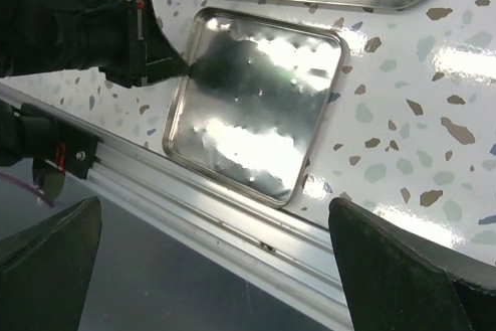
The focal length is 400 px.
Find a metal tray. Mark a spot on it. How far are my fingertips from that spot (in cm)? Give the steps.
Where the fingertips would meet: at (214, 206), depth ≈ 14.9 cm
Metal tray: at (251, 102), depth ≈ 43.6 cm
Ahead = object depth - fingertip depth = 43.6 - 14.9 = 28.7 cm
Right of the fingertips ≈ 3.8 cm
Down from the fingertips ≈ -8.0 cm
Straight-line distance = sqrt(ahead^2 + right^2 + down^2) = sqrt(28.7^2 + 3.8^2 + (-8.0)^2) = 30.0 cm
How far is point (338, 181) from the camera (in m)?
0.383
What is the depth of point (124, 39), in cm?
37.9
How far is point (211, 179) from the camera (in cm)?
46.7
